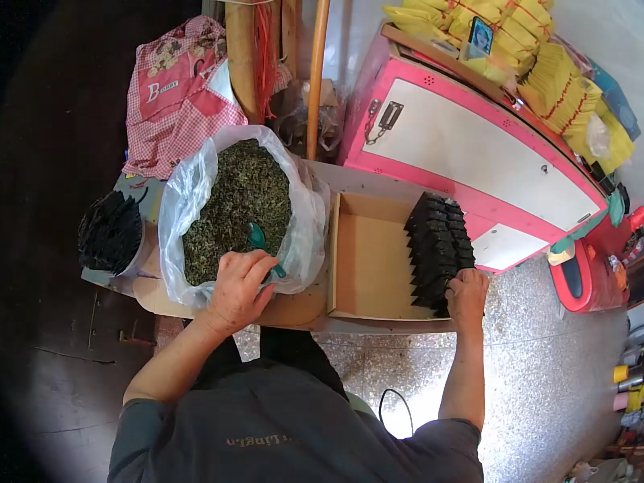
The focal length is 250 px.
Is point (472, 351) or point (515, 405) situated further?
point (515, 405)

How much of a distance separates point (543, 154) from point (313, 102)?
0.75 metres

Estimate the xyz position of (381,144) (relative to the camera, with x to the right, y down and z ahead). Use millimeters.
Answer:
(153, -261, 613)

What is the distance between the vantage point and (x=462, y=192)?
78.3 centimetres

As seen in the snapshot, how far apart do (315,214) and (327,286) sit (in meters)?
0.16

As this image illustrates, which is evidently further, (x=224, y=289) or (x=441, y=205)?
(x=441, y=205)

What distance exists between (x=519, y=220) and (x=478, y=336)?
75.5 cm

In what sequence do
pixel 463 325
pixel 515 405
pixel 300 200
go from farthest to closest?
pixel 515 405 → pixel 300 200 → pixel 463 325

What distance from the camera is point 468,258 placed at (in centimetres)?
49.3

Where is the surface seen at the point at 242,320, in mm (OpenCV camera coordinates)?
(-115, 111, 326)

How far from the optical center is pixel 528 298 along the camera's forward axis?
4.203ft

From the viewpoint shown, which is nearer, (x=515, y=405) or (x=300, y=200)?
(x=300, y=200)

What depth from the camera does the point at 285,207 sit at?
49.7cm

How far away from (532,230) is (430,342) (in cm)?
74.2

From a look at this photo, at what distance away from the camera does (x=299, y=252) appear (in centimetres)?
46.8

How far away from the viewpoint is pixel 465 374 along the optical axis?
0.33 m

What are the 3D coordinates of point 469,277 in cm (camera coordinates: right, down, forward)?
(27.7, 6.9, 40.4)

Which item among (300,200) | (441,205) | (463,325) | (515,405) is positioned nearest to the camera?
(463,325)

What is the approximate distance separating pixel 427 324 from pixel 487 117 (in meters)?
0.54

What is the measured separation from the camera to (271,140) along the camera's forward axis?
0.49 meters

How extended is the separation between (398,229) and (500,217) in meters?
0.55

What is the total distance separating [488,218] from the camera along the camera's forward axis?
0.84 meters

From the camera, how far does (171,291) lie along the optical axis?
14.63 inches
